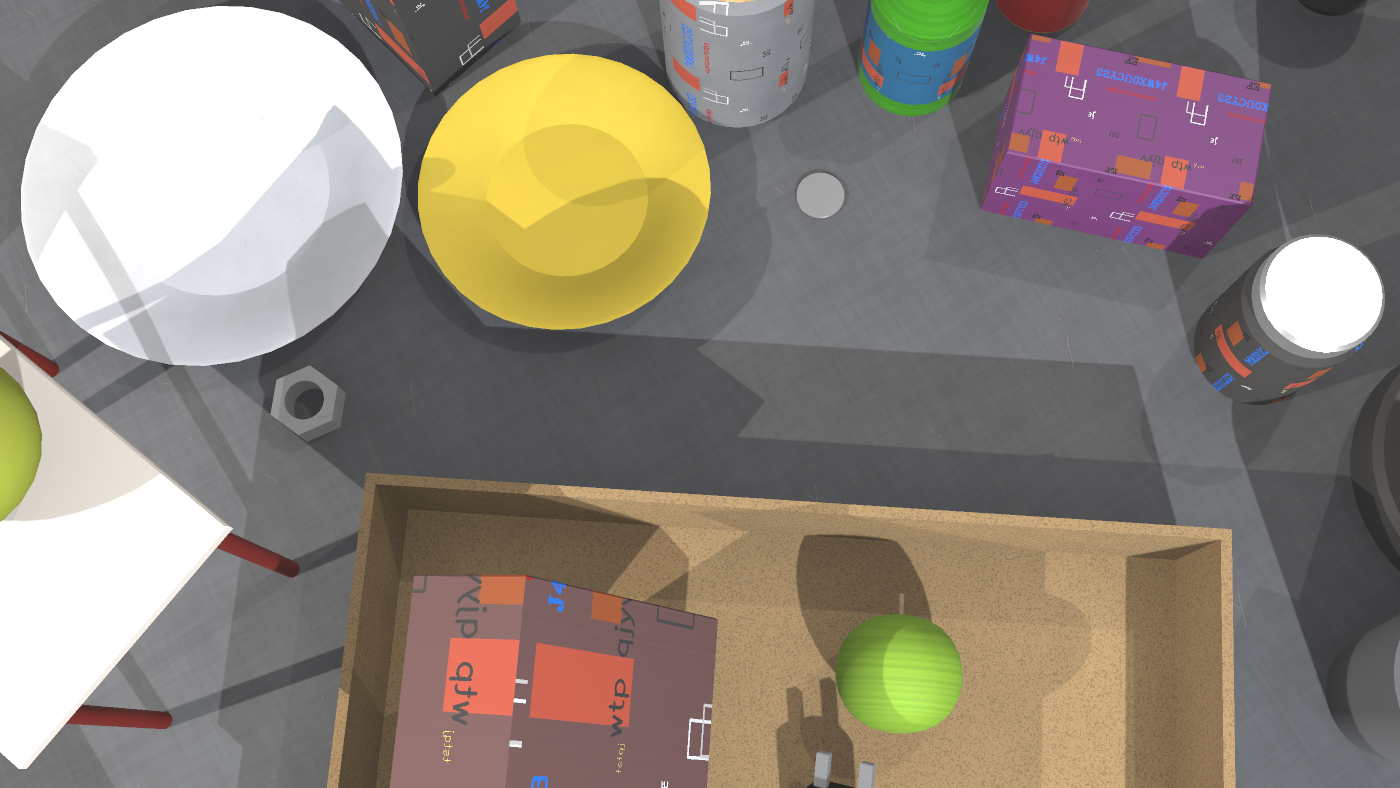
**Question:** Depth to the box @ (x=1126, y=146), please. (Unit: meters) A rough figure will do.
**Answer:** Approximately 0.72 meters

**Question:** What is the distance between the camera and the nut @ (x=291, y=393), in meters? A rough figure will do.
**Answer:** Approximately 0.78 meters

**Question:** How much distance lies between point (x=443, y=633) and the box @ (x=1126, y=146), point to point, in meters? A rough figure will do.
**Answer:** Approximately 0.40 meters

